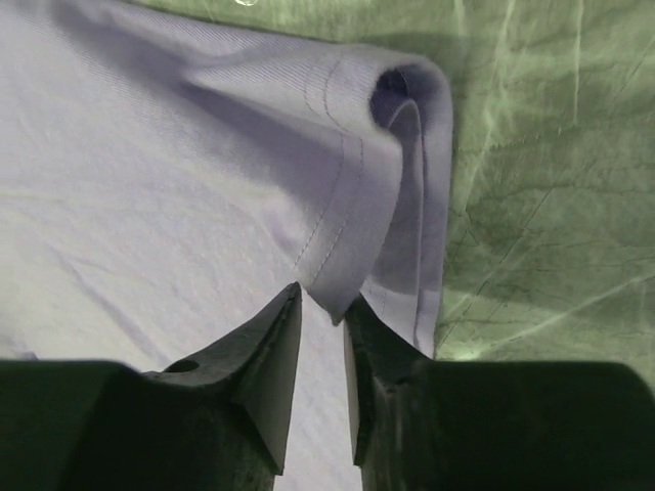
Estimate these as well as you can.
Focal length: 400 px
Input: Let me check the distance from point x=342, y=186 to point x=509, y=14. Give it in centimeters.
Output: approx. 6.3 centimeters
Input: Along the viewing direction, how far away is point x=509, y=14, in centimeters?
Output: approx. 9.3 centimeters
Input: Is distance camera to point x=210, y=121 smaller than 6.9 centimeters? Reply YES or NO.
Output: NO
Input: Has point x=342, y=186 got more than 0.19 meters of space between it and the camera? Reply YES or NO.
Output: NO
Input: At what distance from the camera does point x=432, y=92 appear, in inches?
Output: approx. 4.2 inches
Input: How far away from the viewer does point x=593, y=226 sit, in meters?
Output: approx. 0.112 meters
